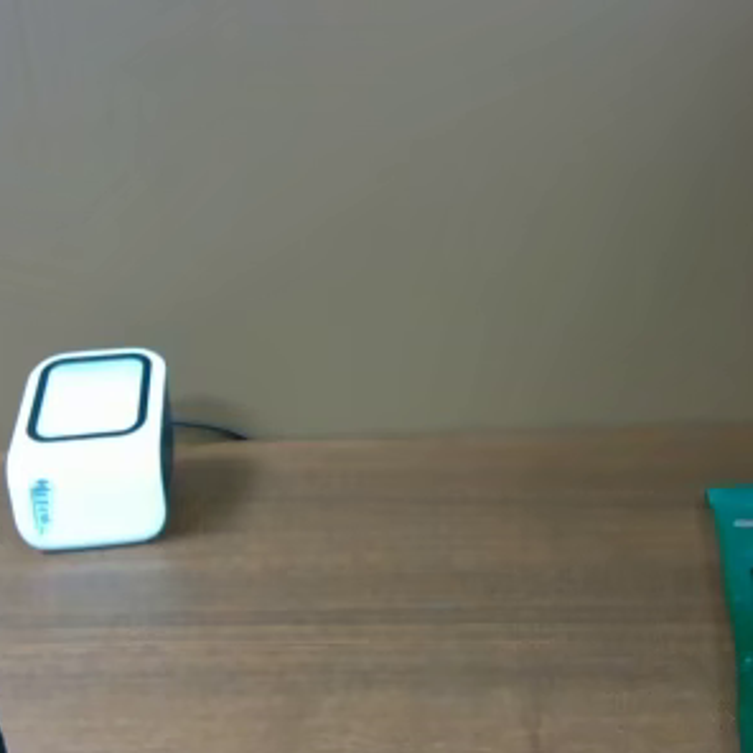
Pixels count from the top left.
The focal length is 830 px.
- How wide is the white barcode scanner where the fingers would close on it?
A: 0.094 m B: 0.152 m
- A
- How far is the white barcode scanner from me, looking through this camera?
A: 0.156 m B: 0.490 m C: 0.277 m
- B
